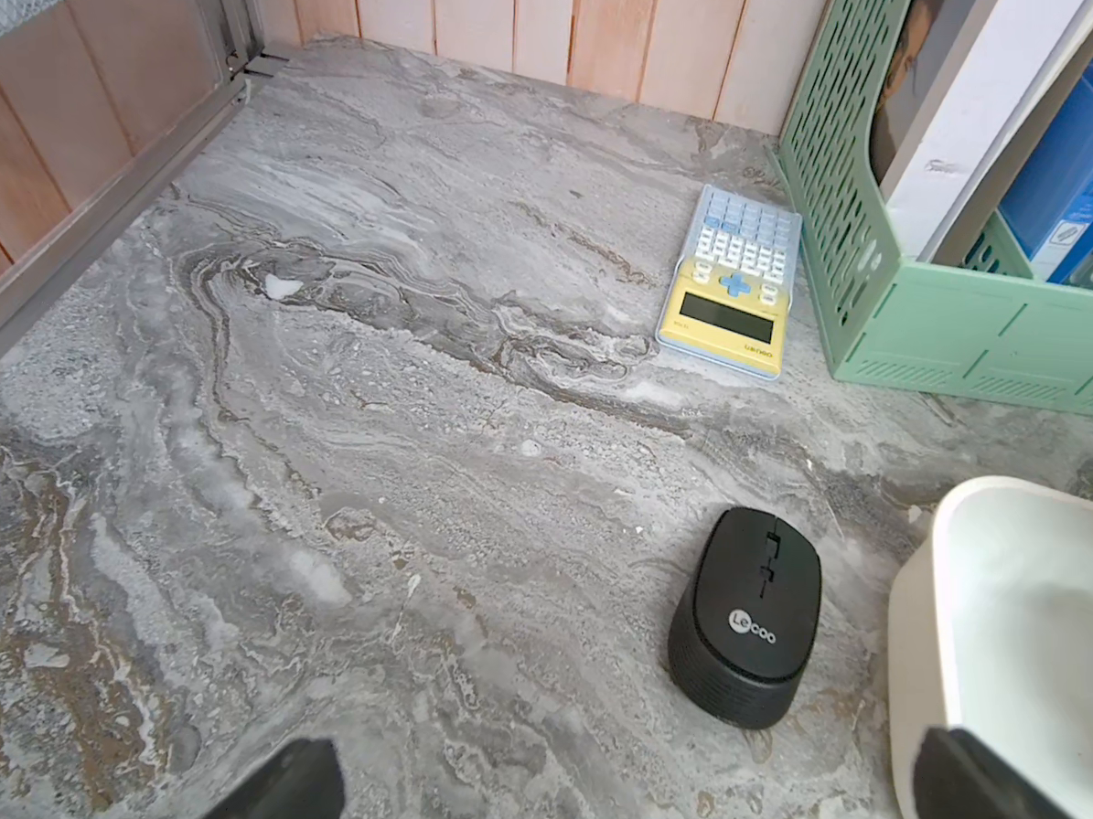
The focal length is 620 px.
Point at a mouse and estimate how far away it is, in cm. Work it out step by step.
Location: (744, 628)
Opposite edges: (711, 713), (787, 521)
Size in the image = √((787 - 711)² + (713 - 521)²) = 206 px
True size ≈ 8.9 cm
Distance from the camera = focal length · true size / size in the image = 620 · 8.9 / 206 = 26.8 cm
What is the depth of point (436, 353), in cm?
34.7
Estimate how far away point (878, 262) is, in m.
0.35
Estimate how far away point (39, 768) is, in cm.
21.1
